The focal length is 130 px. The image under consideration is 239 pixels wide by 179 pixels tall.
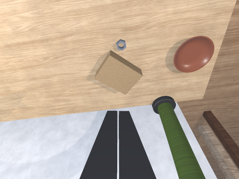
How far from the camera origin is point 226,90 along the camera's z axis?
52.46 inches

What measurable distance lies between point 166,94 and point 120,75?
0.215 meters

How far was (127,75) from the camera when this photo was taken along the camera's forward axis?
0.389 meters

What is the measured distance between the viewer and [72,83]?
0.455m

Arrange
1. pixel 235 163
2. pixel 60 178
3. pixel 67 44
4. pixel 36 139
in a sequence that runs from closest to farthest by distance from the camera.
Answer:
pixel 67 44, pixel 60 178, pixel 36 139, pixel 235 163

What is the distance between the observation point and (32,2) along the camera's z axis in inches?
12.09

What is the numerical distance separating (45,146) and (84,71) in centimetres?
57.6

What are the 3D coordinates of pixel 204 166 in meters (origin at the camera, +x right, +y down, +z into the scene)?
(0.358, 0.325, 0.539)

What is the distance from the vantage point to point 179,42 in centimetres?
37.2

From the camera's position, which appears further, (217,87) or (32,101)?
(217,87)

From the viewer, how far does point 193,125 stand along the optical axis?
5.538 feet

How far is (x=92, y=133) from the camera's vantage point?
75.0cm

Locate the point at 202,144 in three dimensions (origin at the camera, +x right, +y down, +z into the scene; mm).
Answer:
(1296, 853, 1994)

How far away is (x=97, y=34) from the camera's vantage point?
35.3cm

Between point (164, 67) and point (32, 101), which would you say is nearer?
point (164, 67)

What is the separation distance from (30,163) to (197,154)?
822mm

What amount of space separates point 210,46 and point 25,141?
102.4cm
